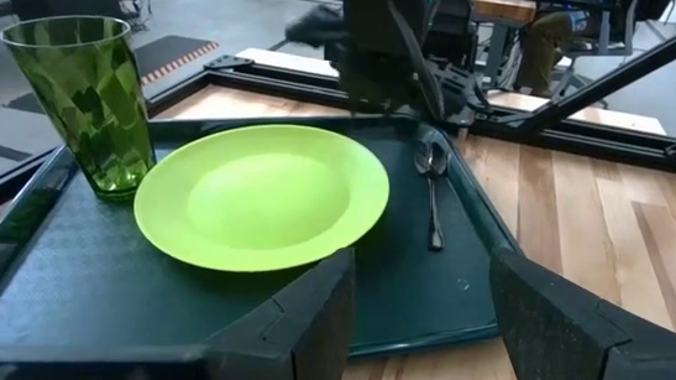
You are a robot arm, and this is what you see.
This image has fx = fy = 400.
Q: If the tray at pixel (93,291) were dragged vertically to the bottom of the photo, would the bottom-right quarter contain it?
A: No.
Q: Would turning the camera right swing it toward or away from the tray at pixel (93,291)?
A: Away from.
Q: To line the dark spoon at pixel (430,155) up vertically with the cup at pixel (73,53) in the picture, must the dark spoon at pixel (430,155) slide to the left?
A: Yes.
